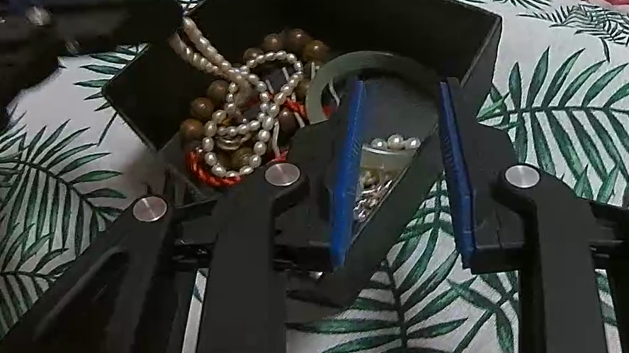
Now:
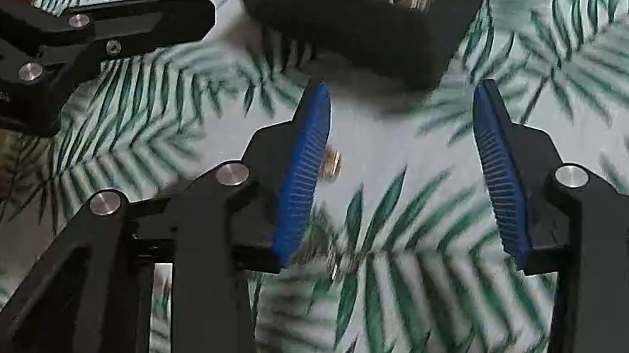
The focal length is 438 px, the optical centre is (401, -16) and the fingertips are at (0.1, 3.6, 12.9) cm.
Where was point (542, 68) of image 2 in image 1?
[489, 295]
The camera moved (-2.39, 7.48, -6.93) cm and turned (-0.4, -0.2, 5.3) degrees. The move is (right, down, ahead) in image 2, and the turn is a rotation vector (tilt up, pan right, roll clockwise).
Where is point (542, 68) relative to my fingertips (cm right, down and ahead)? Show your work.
In image 1: (489, 295)
Lens distortion: too large to triangulate
Depth by eye ≈ 20.8 cm
Right of the camera ≈ 7.1 cm
Down from the camera ≈ 4.2 cm
Offset = (right, down, depth) - fingertips = (7.1, 4.2, 20.8) - (0.1, 3.6, 12.9) = (7.0, 0.6, 7.9) cm
Is that point where the fingertips would close? no
